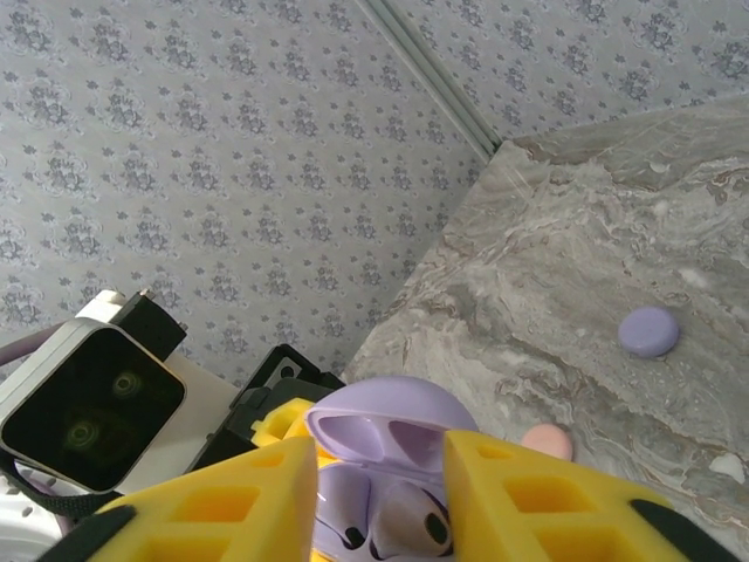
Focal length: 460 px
From the gripper camera's point of view, where exactly is the lilac disc? Please answer with x, y, z in centimetres using the axes x right, y down, z forward.
Answer:
(24.6, 4.7, 40.9)
Please report the offset of the earbud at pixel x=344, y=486 from the fingertips as a signed x, y, z triple in centimetres along the camera axes x right, y down, z forward.
Answer:
(-0.8, 0.9, 0.6)
